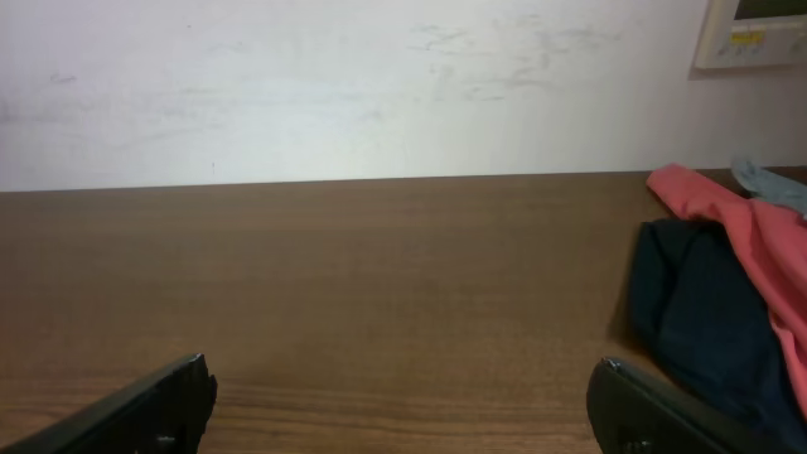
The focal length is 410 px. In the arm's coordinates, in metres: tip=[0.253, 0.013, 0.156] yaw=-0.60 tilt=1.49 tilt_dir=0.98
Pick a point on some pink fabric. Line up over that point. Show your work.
Pink fabric: at (766, 231)
Going straight down, the gripper lands: below the image
Error right in the image ≈ 0.308 m
Error up in the image ≈ 0.241 m
Image right, in the arm's axes = (cos(yaw), sin(yaw)) = (cos(-0.60), sin(-0.60)) = (0.825, -0.565)
Image up, in the arm's axes = (-sin(yaw), cos(yaw)) = (0.565, 0.825)
Move = error right × image right + error up × image up = 0.308 × (0.825, -0.565) + 0.241 × (0.565, 0.825) = (0.390, 0.025) m
Target = tip + move = (0.253, 0.013) + (0.390, 0.025) = (0.643, 0.038) m
Length of the move = √(0.390² + 0.025²) = 0.391 m
Lined up before the move (within 0.02 m)? 0.391 ≥ 0.02, so no
